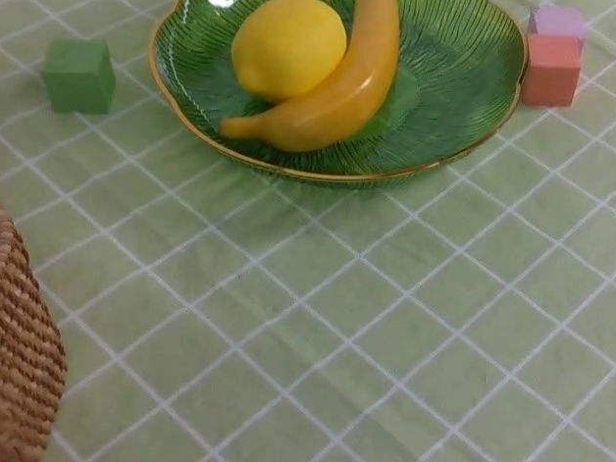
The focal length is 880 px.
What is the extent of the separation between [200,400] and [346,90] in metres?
0.217

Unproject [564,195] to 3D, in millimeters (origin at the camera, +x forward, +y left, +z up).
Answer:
(596, -176, 25)

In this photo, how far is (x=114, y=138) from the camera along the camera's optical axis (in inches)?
24.55

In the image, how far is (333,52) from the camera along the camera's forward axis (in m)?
0.579

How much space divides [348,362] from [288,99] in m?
0.180

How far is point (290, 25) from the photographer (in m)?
0.571

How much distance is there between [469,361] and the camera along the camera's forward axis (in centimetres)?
50.5

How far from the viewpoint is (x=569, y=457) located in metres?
0.464

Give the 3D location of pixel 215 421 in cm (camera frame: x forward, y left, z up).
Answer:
(48.0, 4.9, -10.2)

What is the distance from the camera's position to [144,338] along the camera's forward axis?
0.514m

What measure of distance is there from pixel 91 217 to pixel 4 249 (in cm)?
18.7

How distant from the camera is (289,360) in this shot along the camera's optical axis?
50.6 cm

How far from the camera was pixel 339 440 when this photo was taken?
471 millimetres

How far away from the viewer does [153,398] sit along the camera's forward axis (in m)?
0.489

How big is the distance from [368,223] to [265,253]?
7.1 centimetres

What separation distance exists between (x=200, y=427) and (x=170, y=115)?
9.89 inches

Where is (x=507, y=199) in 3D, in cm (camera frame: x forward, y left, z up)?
(59.2, -13.5, 2.2)

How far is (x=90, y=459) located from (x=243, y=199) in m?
0.197
